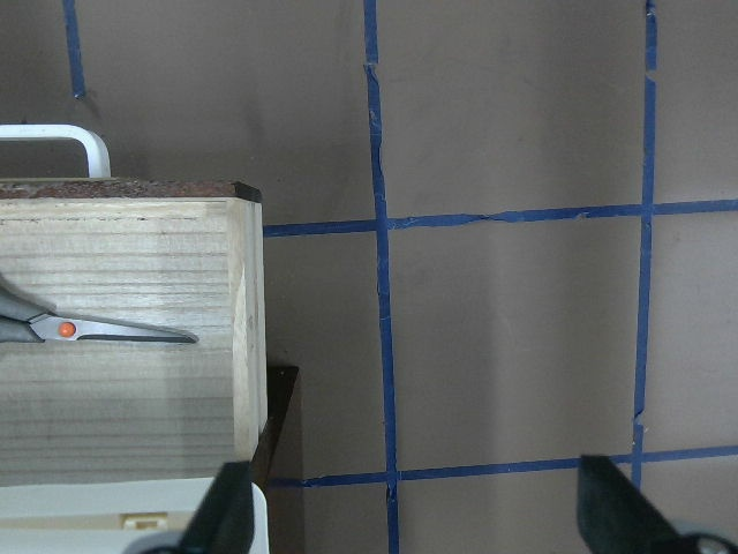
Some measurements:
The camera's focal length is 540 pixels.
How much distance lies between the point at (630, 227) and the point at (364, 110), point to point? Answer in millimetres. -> It's about 257 mm.
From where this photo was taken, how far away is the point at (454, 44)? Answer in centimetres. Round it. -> 45 cm.
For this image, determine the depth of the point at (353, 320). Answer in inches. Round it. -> Looks like 19 in.
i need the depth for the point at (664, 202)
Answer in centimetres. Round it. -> 48 cm, roughly.
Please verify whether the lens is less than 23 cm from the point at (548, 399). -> no
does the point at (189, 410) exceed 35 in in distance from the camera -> no
